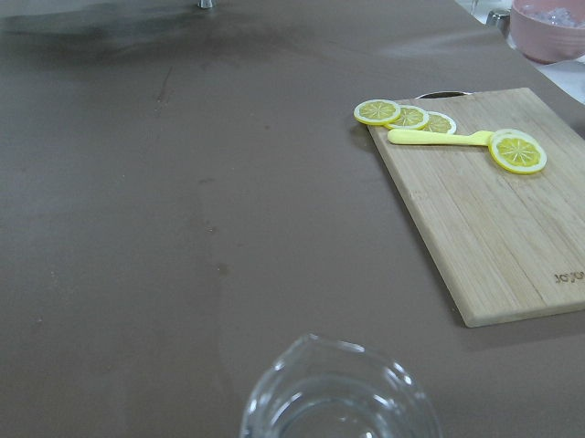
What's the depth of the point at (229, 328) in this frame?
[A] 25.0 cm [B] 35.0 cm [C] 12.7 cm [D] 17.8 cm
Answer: [B] 35.0 cm
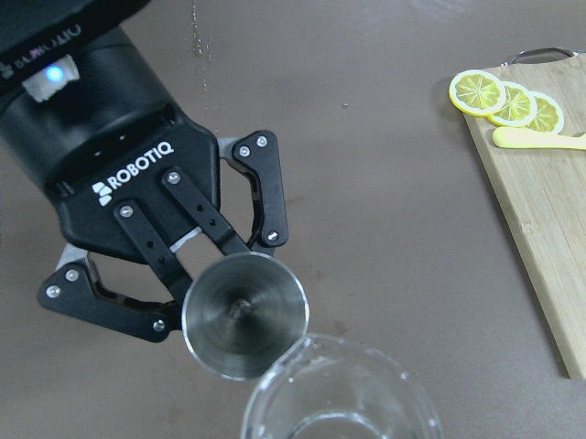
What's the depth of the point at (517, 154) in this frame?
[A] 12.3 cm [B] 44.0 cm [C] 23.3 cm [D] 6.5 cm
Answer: [B] 44.0 cm
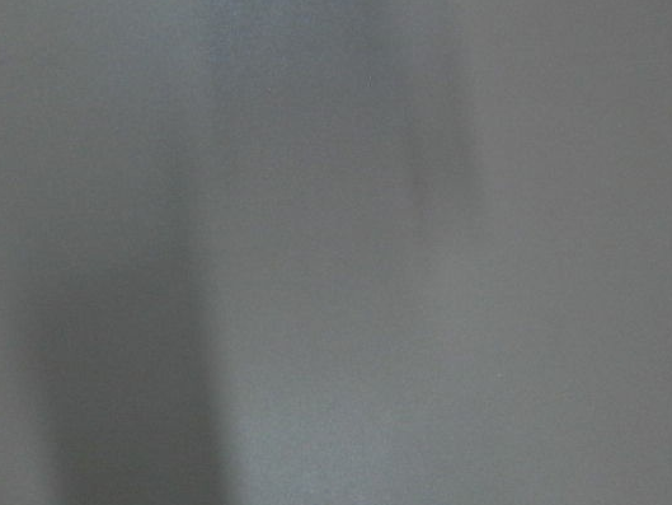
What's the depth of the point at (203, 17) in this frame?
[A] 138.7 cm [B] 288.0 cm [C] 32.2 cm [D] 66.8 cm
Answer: [C] 32.2 cm
